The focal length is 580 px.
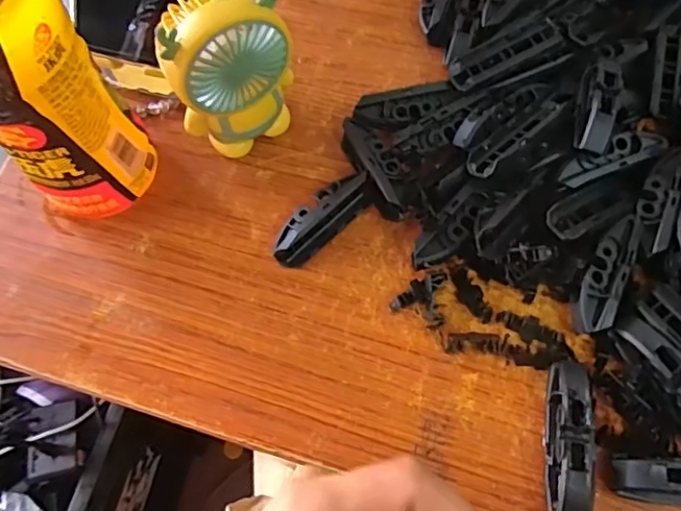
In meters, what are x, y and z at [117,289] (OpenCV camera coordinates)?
(-0.129, 0.019, 0.345)

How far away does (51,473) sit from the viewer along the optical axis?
58.0 centimetres

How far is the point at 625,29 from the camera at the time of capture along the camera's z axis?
36.5cm

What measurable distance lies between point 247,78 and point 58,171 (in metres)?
0.114

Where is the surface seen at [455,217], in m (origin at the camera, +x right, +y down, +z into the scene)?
(0.064, -0.022, 0.323)

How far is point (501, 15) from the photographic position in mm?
375

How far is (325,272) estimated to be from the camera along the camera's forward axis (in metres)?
0.338

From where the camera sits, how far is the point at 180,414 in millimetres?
314

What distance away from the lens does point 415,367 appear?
12.31 inches

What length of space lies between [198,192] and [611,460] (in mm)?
271

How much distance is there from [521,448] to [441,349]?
6.2 cm

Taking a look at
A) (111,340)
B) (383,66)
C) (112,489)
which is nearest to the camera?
(111,340)

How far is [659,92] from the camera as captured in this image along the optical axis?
348 millimetres

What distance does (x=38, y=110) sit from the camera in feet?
0.894

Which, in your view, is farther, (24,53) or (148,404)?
(148,404)

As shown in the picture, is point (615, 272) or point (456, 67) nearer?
point (615, 272)

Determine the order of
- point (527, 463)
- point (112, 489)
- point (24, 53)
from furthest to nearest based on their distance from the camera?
point (112, 489)
point (527, 463)
point (24, 53)

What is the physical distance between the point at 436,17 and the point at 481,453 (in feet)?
0.891

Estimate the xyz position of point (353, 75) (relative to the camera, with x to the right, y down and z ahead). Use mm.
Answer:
(9, -124, 394)

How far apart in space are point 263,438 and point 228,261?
0.102 metres

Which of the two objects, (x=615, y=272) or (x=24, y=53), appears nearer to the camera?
(x=24, y=53)

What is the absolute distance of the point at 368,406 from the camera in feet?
1.008

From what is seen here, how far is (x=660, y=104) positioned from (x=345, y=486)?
29.8 centimetres
